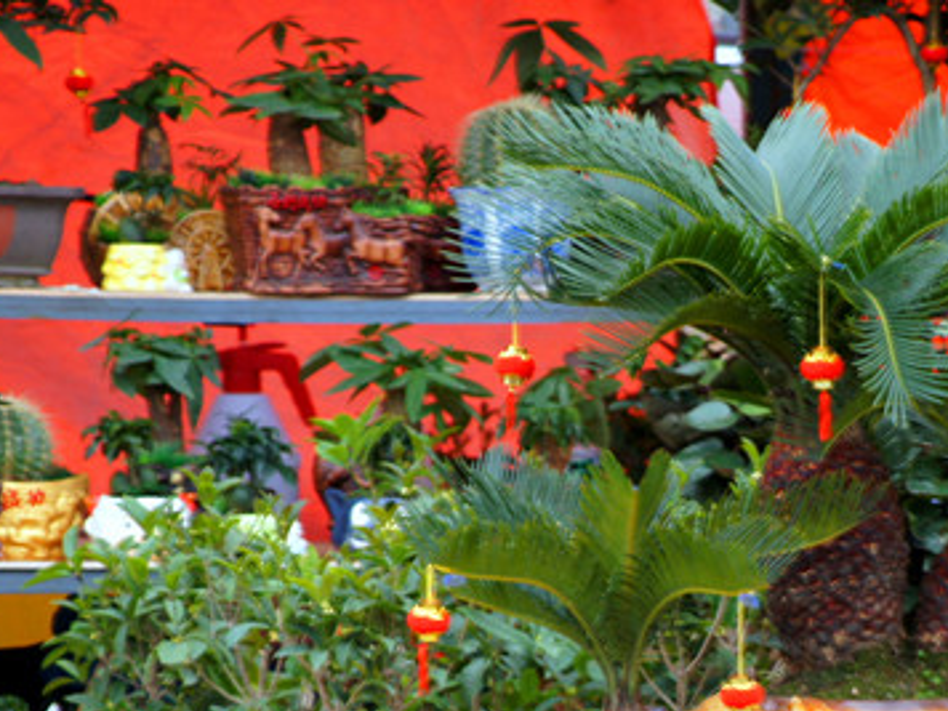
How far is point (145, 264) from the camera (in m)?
15.796
